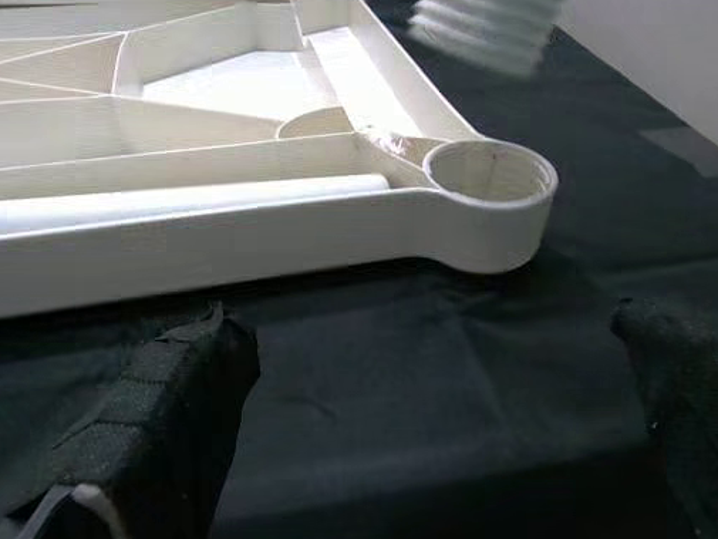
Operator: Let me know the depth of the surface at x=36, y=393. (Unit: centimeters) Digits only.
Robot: 19.1
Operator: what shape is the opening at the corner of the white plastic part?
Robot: It's round, like the open end of a short cylinder.
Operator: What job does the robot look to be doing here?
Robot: It looks like it's handling or assembling a white plastic furniture-like part, though the exact step isn't clear.
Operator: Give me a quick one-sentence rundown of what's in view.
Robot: A white plastic frame with internal ribs and a round corner socket lies on a black cloth, with two dark gripper fingers in the foreground and a blurry ribbed white object at the top.
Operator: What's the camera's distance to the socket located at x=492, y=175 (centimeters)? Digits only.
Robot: 24.0
